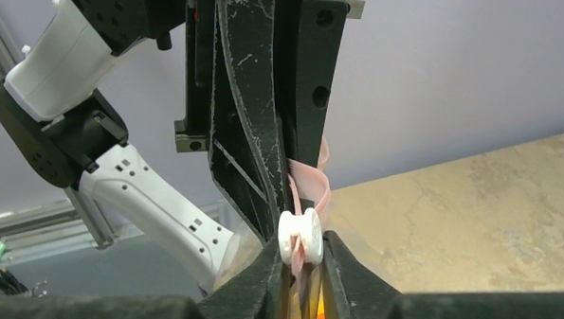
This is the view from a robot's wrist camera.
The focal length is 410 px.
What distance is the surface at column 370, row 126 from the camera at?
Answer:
765 mm
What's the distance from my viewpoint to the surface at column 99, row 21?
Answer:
303 mm
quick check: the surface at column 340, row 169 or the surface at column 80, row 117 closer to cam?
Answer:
The surface at column 80, row 117
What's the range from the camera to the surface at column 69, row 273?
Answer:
727 mm
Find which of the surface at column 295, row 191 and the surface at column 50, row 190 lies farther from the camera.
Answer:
The surface at column 50, row 190
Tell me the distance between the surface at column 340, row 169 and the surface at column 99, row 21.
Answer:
577 mm
